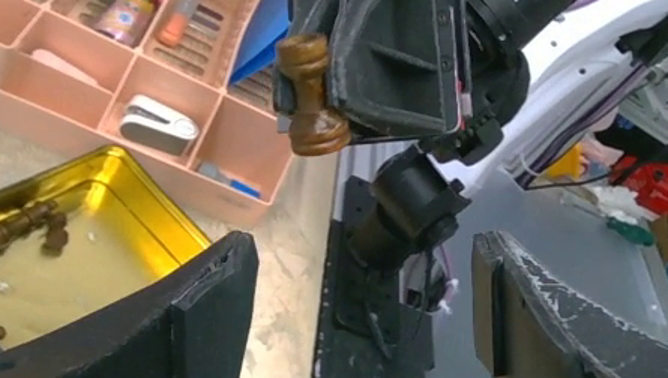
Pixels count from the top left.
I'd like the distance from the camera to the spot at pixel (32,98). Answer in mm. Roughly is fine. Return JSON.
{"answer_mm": 567}

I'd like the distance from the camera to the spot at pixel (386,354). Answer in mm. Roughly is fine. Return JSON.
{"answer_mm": 613}

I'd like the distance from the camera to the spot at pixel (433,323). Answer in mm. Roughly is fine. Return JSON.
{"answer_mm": 673}

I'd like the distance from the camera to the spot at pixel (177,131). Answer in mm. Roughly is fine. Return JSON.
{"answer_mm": 593}

